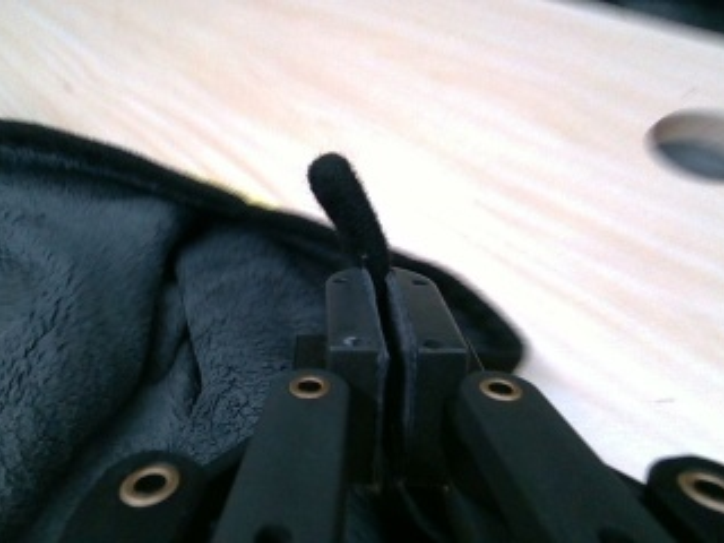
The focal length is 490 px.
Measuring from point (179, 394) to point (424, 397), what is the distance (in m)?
0.12

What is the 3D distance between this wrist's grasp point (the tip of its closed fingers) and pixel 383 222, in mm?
112

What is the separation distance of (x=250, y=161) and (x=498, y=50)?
0.16 meters

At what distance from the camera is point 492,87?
0.899 ft

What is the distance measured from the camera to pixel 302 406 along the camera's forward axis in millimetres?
64

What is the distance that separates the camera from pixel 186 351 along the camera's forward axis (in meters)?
0.17

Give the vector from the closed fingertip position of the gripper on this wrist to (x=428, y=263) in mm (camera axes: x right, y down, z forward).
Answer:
(25, -10, 86)

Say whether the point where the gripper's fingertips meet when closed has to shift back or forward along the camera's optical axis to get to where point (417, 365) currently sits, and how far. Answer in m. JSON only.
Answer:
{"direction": "back", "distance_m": 0.038}

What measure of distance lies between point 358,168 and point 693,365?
0.16 meters

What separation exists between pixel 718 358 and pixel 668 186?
0.08m

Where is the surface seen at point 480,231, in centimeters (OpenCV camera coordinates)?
(5.0, -1.7, 21.3)

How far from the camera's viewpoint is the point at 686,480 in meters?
0.06

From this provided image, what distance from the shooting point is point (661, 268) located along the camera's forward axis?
197 millimetres

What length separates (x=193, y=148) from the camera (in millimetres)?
262

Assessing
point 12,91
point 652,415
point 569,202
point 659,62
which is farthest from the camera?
point 12,91

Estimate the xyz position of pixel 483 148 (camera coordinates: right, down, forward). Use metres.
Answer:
(0.059, -0.060, 0.245)

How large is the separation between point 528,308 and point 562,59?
0.558ft

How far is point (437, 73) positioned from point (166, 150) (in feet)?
0.52

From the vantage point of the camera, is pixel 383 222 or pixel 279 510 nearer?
pixel 279 510

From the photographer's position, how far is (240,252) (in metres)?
0.18

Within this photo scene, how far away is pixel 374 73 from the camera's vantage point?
29.1cm

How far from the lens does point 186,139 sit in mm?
267

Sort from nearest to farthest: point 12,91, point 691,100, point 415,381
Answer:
point 415,381 < point 691,100 < point 12,91

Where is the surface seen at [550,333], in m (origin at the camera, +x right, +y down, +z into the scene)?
(0.068, 0.023, 0.183)

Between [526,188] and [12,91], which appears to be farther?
[12,91]

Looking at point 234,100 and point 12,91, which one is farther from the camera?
point 12,91

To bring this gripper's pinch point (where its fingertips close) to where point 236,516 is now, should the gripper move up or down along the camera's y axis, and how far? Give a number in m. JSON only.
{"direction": "down", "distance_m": 0.017}
